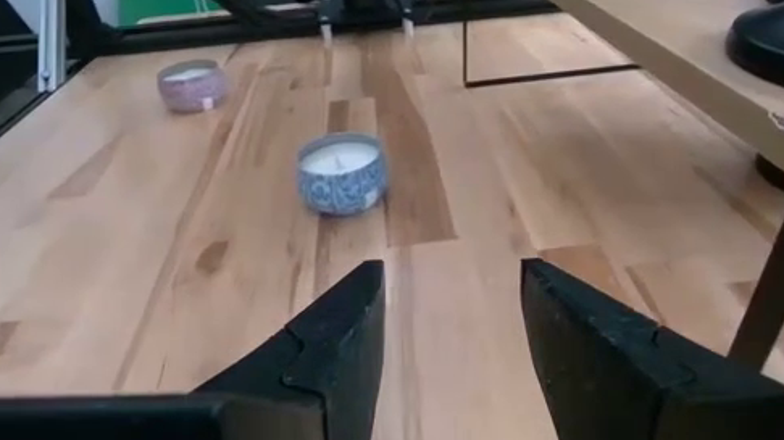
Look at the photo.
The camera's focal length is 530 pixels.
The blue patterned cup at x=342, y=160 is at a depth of 35.9 centimetres.
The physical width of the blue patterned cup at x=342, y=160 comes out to 5.9 centimetres.
